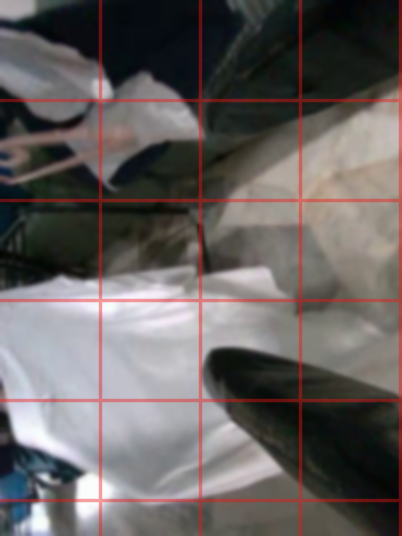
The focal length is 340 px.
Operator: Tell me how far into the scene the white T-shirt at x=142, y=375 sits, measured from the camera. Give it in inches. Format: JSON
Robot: {"value_in": 13.3}
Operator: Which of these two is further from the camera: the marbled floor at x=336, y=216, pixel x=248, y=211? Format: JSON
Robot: {"value": "pixel x=248, y=211"}
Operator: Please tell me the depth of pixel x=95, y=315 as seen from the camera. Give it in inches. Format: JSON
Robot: {"value_in": 18.6}
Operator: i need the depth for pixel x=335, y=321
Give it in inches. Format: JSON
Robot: {"value_in": 29.0}
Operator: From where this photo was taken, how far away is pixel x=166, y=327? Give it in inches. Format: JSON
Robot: {"value_in": 19.4}
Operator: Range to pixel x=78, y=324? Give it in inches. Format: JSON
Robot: {"value_in": 16.9}
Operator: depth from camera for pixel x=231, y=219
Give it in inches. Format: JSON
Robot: {"value_in": 41.6}
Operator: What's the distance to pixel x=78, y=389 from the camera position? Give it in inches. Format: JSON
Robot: {"value_in": 11.4}
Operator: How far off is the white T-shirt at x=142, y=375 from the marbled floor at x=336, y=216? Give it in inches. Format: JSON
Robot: {"value_in": 26.8}
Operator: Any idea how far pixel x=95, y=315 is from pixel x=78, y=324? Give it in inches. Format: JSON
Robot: {"value_in": 1.7}
